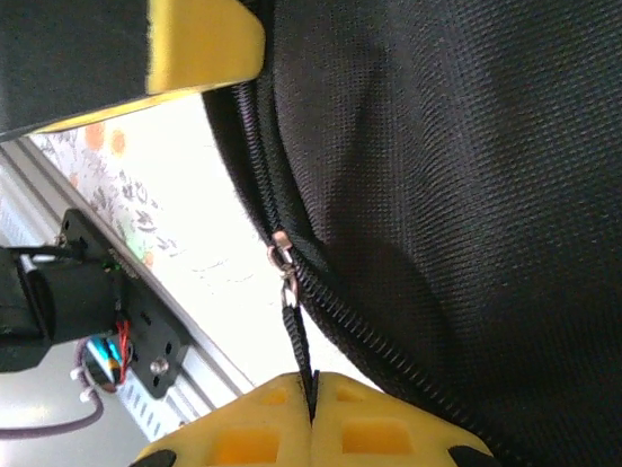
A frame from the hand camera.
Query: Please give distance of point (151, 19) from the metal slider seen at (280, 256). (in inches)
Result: 2.5 inches
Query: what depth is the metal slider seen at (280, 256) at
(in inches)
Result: 4.5 inches
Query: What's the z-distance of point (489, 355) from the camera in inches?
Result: 4.2 inches
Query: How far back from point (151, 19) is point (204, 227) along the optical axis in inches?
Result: 8.6 inches
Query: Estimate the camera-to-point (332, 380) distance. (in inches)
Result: 3.4 inches
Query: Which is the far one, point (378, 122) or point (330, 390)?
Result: point (378, 122)
